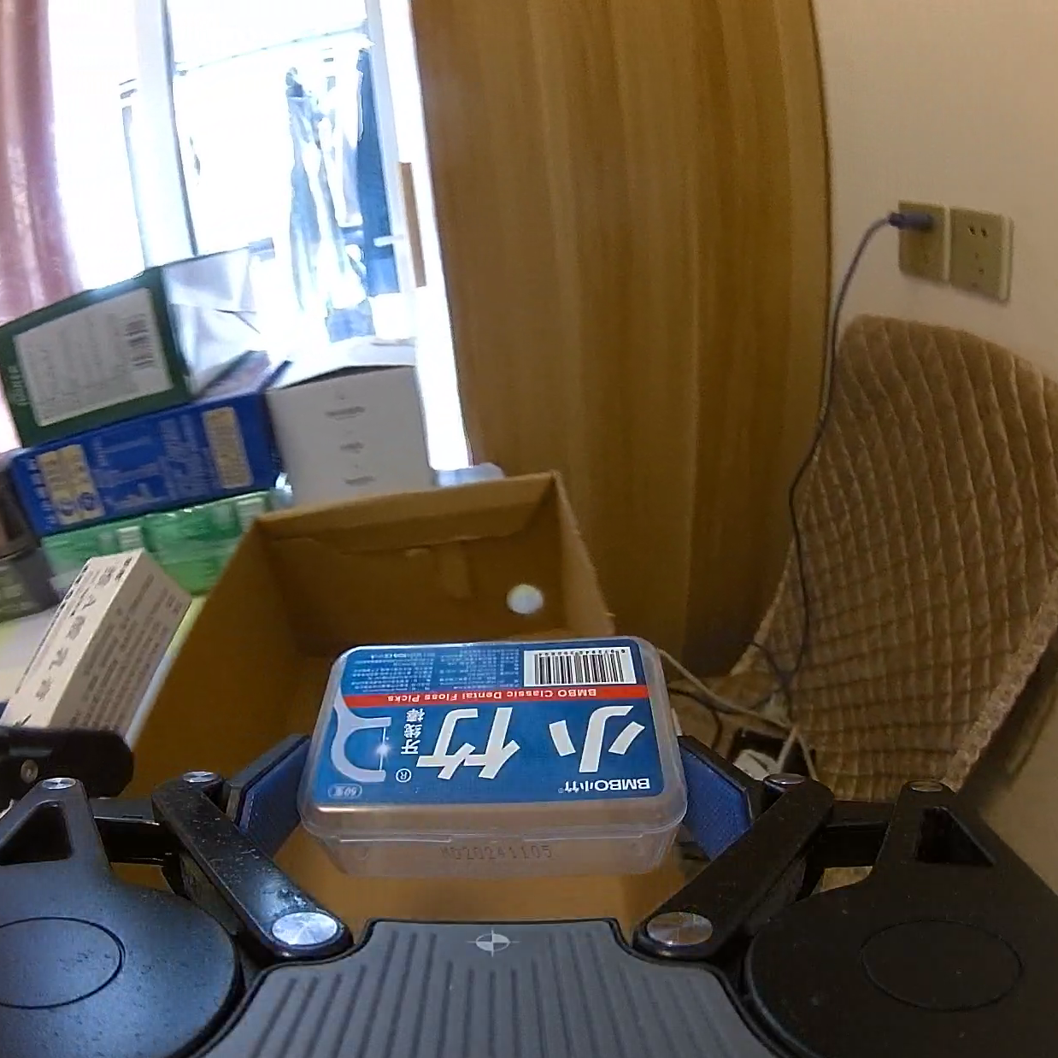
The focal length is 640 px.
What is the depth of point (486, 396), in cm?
70.3
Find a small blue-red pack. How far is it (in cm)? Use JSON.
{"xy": [500, 757], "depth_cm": 11.5}
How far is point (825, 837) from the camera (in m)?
0.08
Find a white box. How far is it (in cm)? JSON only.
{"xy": [348, 422], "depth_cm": 52.0}
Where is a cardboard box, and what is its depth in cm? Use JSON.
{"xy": [139, 344], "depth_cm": 44.1}
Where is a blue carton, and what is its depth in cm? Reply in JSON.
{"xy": [201, 449], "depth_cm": 49.9}
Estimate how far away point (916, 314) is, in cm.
53.6
